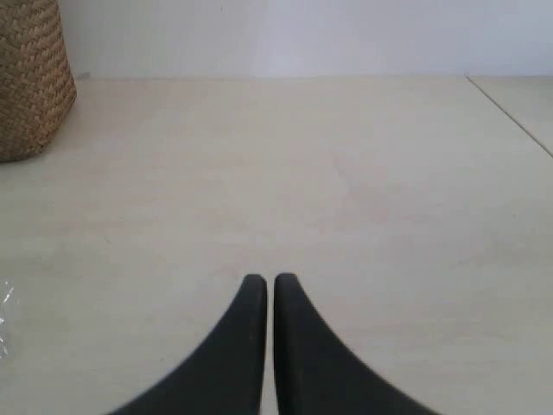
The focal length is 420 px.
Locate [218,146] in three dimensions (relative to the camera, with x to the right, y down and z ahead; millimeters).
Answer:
(-67, -52, 502)

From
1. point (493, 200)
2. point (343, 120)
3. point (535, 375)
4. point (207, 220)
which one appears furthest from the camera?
point (343, 120)

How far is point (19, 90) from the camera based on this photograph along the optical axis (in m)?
0.429

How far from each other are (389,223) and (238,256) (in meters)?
0.145

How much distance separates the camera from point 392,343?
11.70 inches

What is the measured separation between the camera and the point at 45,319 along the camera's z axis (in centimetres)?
30.8

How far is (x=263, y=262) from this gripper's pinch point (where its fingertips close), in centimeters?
23.7

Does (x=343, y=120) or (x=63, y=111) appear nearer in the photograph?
(x=63, y=111)

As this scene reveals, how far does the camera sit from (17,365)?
280 millimetres

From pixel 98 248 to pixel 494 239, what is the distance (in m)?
0.347

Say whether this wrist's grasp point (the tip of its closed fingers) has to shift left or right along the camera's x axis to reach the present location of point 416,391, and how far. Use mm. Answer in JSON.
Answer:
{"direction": "right", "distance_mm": 89}

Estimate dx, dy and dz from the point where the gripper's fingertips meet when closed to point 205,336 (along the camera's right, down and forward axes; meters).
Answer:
(-0.048, 0.071, 0.179)

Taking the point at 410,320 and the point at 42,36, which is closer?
the point at 410,320

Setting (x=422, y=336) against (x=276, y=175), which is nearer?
(x=422, y=336)

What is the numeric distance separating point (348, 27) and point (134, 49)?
0.311 m

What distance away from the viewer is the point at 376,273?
348mm

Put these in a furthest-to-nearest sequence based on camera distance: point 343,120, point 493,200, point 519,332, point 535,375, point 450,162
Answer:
point 343,120 > point 450,162 > point 493,200 > point 519,332 > point 535,375

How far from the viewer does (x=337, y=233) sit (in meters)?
0.386

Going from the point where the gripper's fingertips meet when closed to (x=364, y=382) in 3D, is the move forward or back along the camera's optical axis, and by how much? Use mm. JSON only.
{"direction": "back", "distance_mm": 51}

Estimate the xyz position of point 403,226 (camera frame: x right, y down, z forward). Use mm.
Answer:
(119, 33, 395)

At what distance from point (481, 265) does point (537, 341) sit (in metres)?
0.072

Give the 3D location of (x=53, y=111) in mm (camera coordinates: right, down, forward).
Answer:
(-244, -86, 472)

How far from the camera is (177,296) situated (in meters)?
0.326

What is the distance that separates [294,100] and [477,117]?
248mm

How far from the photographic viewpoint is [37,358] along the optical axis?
0.931 feet

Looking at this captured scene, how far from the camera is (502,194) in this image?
0.438 m

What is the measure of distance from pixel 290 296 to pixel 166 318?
23.6 centimetres
